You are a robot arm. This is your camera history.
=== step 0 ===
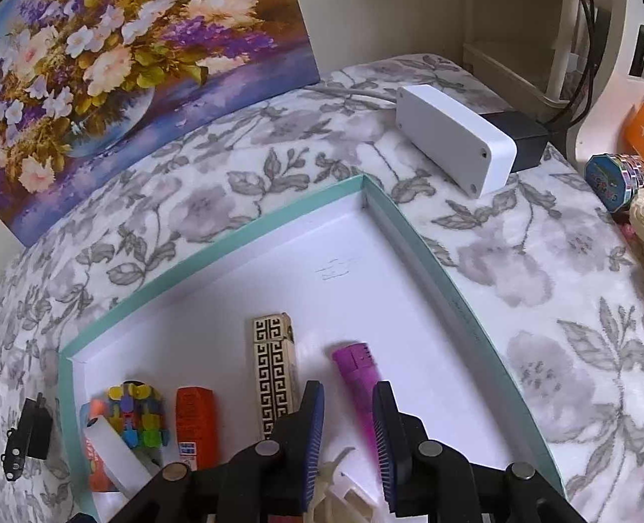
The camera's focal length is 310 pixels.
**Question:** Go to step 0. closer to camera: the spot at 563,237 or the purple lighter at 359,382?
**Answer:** purple lighter at 359,382

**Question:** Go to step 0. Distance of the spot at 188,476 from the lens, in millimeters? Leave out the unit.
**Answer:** 60

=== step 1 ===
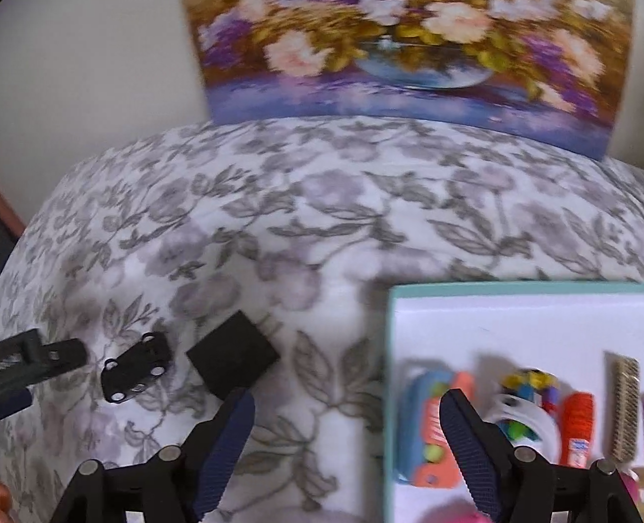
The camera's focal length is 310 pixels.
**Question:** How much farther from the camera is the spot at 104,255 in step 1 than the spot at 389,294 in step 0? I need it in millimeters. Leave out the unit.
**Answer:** 132

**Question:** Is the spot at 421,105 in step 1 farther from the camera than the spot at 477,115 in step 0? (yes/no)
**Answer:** Yes.

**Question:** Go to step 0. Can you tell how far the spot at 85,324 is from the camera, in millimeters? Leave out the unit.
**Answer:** 227

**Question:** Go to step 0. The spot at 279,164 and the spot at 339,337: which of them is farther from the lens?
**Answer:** spot at 279,164

